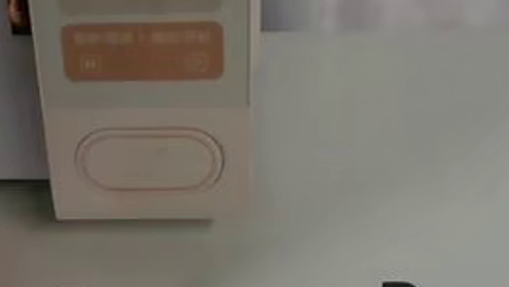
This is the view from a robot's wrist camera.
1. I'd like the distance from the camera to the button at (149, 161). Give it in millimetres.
The camera is 293 millimetres from the button at (149, 161).
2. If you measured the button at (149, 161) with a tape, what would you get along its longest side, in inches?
around 2.3 inches
